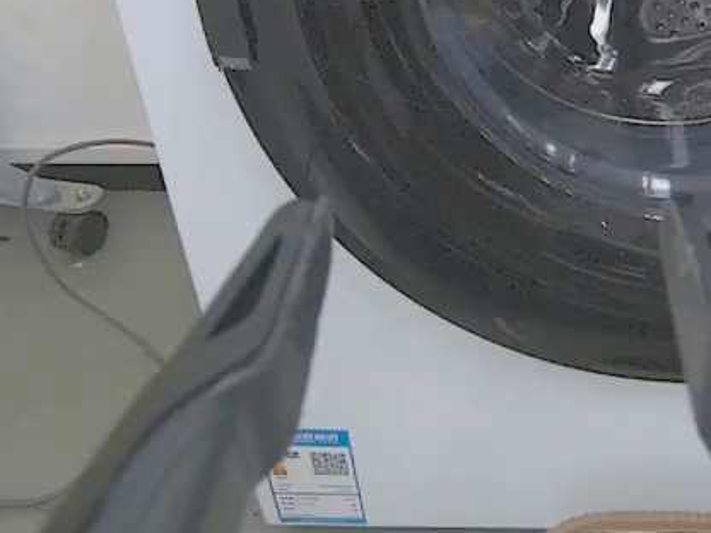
### Find the distance between point (540,205) and the camera.
roughly 455mm

### Could you estimate how far point (534,52) is from the camera?
roughly 446mm

### Checking: how far is point (600,282) from my camera right now?
roughly 455mm

### If you measured from the camera, how much farther would point (93,36) be than point (378,125)?
roughly 647mm

### How far is point (93,36) away from point (443,139)?
roughly 764mm

